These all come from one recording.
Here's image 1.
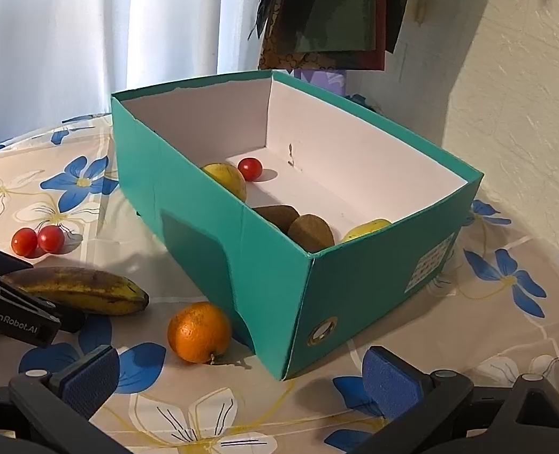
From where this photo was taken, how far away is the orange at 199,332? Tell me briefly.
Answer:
The orange at 199,332 is at a depth of 23.8cm.
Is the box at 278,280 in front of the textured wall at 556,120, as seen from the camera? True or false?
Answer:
True
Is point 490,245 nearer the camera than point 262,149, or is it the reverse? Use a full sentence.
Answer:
Of point 490,245 and point 262,149, the lower depth value goes to point 490,245.
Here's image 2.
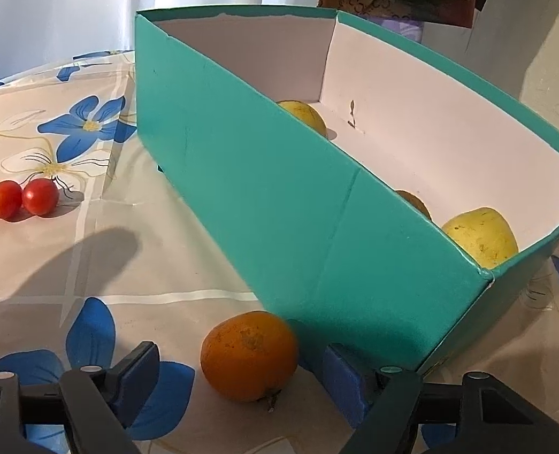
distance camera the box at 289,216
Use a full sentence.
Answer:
The estimated depth of the box at 289,216 from the camera is 16.7cm.
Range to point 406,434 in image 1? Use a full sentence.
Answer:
The distance between the lens and point 406,434 in image 1 is 6.3cm.
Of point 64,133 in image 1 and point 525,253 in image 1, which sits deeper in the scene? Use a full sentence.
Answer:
As for point 64,133 in image 1 and point 525,253 in image 1, the farther away is point 64,133 in image 1.
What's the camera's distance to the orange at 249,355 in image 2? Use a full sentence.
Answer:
Seen from the camera, the orange at 249,355 in image 2 lies at a depth of 15.1cm.
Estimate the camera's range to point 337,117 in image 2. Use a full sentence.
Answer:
The z-distance from the camera to point 337,117 in image 2 is 40.2cm.
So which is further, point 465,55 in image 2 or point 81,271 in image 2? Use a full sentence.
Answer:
Out of point 465,55 in image 2 and point 81,271 in image 2, the one further from the camera is point 465,55 in image 2.
